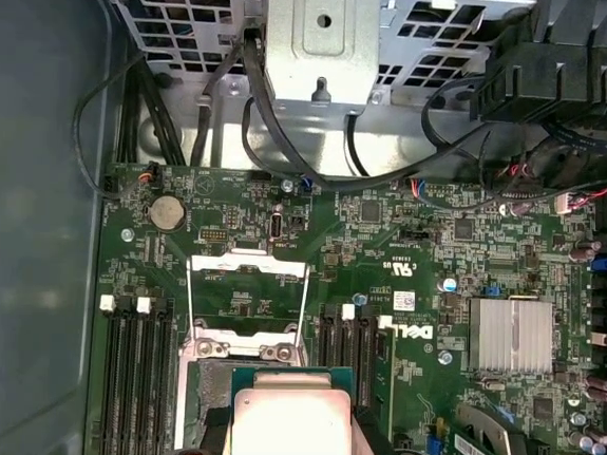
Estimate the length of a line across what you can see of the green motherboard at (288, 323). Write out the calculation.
True size: about 29.9 cm
Edges: (95, 315), (589, 336)
Apparent size = sqrt((589 - 95)^2 + (336 - 315)^2) = 494 px
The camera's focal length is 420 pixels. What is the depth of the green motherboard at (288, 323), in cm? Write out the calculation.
Distance = focal length * true size / apparent size = 420 * 29.9 / 494 = 25.4 cm
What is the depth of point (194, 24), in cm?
21.6
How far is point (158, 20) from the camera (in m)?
0.213
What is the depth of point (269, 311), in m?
0.250
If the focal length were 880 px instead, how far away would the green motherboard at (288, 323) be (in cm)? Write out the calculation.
Distance = focal length * true size / apparent size = 880 * 29.9 / 494 = 53.3 cm
